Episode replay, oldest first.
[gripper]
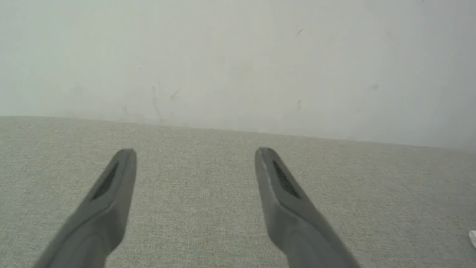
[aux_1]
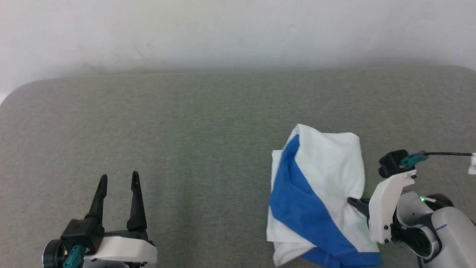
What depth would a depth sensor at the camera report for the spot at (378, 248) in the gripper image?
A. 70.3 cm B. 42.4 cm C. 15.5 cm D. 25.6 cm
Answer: D. 25.6 cm
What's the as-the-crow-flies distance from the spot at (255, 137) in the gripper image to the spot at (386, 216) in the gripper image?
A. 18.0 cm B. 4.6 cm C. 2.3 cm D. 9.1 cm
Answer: A. 18.0 cm
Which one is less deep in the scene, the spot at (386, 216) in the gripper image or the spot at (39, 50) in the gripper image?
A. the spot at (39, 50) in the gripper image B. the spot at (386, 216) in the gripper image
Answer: B. the spot at (386, 216) in the gripper image
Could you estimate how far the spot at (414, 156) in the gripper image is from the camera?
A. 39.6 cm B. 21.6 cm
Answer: A. 39.6 cm
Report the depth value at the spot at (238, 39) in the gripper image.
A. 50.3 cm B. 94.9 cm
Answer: A. 50.3 cm
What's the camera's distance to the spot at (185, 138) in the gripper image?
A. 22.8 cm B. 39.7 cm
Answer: B. 39.7 cm
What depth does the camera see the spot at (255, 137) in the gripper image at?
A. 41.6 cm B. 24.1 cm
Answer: A. 41.6 cm
